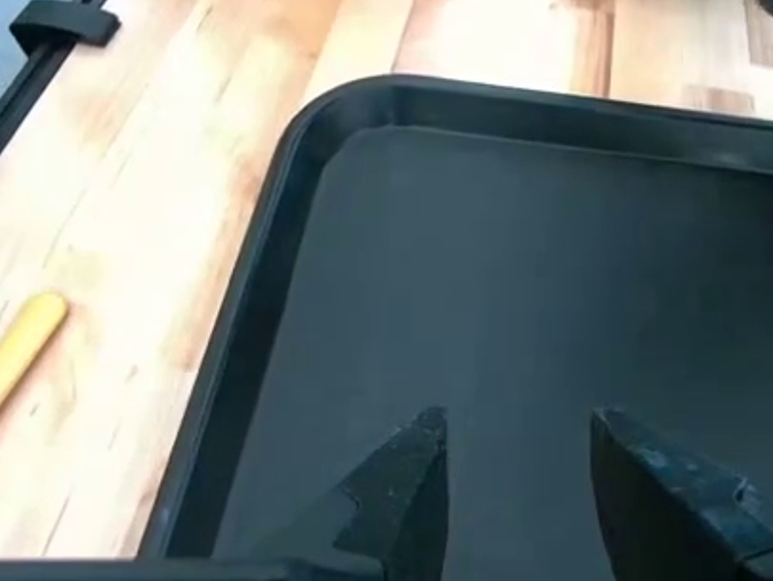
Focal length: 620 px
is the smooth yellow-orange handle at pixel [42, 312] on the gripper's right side No.
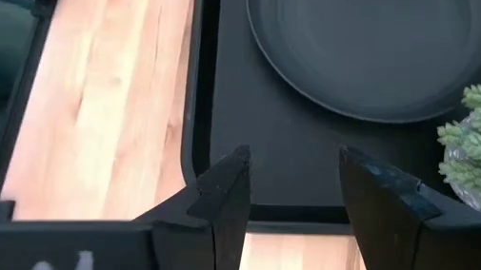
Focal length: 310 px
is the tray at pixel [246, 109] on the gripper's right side No.
